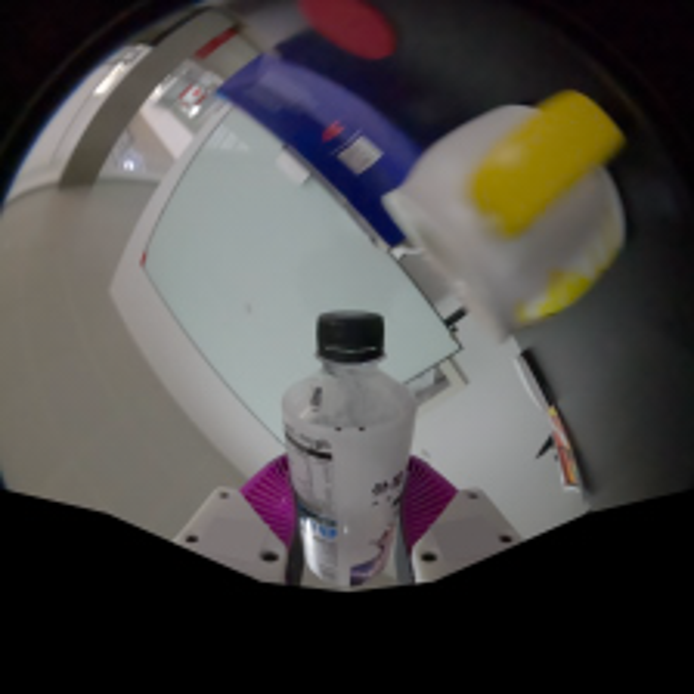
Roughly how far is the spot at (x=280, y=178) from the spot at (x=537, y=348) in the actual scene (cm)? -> about 83.7 cm
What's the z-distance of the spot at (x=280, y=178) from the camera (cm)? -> about 72.9 cm
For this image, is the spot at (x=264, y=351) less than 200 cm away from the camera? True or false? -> true
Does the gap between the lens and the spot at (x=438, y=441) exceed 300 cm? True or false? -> false
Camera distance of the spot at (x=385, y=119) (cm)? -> about 21.4 cm
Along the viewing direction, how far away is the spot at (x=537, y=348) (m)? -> about 0.330 m
